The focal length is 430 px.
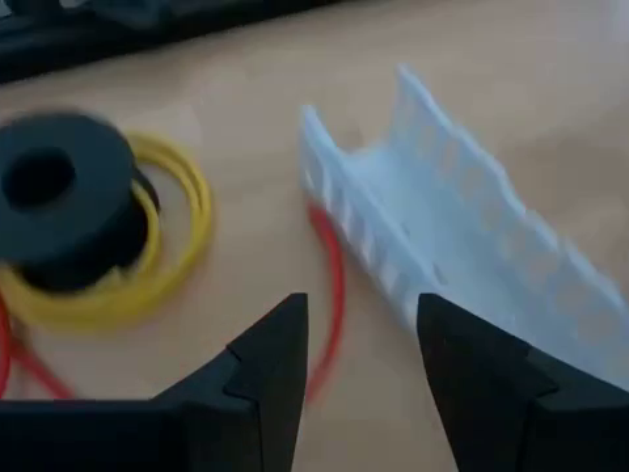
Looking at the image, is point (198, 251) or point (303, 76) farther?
point (303, 76)

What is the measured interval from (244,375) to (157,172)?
0.165 meters

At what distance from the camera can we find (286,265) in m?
0.187

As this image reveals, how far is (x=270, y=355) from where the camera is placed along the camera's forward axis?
0.235 feet

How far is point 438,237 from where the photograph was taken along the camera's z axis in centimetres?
18.7

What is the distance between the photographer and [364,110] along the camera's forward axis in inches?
8.91

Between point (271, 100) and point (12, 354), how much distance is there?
163 millimetres

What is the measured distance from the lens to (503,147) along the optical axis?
21.7cm

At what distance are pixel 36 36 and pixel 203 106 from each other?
9.6 centimetres

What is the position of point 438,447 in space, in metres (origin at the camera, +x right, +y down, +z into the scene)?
(0.046, 0.079, 0.156)

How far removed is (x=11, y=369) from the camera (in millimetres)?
165

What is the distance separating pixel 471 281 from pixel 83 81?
0.733 ft

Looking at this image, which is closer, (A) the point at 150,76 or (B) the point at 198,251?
(B) the point at 198,251

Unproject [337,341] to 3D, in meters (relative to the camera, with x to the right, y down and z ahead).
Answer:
(0.009, 0.043, 0.173)

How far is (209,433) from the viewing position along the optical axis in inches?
1.58

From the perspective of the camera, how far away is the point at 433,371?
0.094 m

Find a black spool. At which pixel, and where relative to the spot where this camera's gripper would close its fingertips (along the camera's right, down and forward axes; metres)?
(38, 184), offset (-0.123, -0.041, 0.062)

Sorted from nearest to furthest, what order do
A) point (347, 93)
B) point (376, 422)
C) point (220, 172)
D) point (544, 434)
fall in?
point (544, 434), point (376, 422), point (220, 172), point (347, 93)
